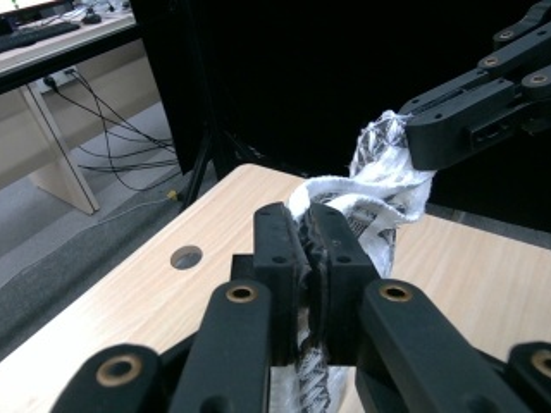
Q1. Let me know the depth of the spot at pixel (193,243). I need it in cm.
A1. Approximately 57.7 centimetres.

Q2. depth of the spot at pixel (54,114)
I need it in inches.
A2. 56.1 inches or so.

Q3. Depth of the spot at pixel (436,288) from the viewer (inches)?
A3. Its depth is about 18.4 inches.

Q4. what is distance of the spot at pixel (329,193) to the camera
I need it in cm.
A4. About 13.5 centimetres.

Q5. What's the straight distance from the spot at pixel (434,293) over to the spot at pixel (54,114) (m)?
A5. Around 1.505 metres.

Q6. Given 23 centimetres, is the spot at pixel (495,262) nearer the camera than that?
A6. no

